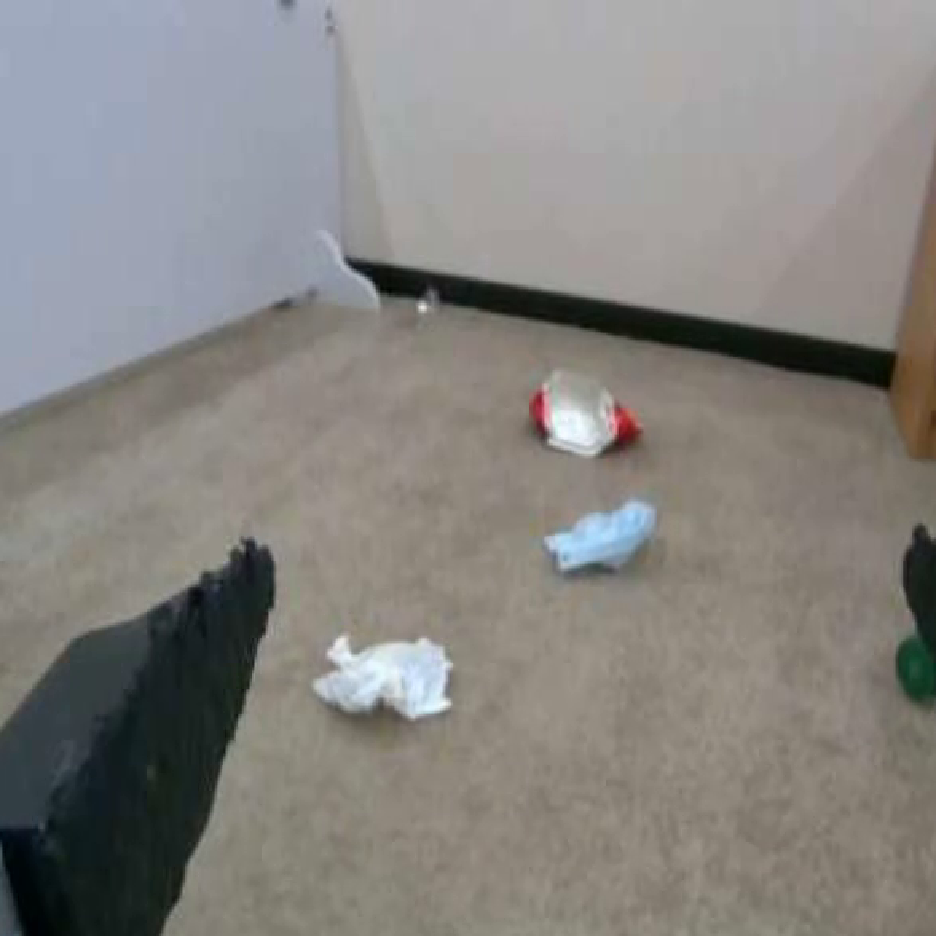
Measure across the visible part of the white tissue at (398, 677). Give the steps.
Real size ≈ 9.6 cm
Edge pixels: (326, 675), (447, 680)
Size in pixels = √((447 - 326)² + (680 - 675)²) = 121 px
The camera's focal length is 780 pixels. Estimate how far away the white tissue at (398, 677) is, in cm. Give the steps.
Distance from the camera = focal length × real size / size in pixels = 780 × 9.6 / 121 = 61.9 cm
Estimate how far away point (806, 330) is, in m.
1.45
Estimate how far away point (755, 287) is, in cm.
145.2
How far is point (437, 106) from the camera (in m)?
1.52
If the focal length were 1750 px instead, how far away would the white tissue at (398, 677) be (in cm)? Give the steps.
Distance from the camera = focal length × real size / size in pixels = 1750 × 9.6 / 121 = 138.8 cm
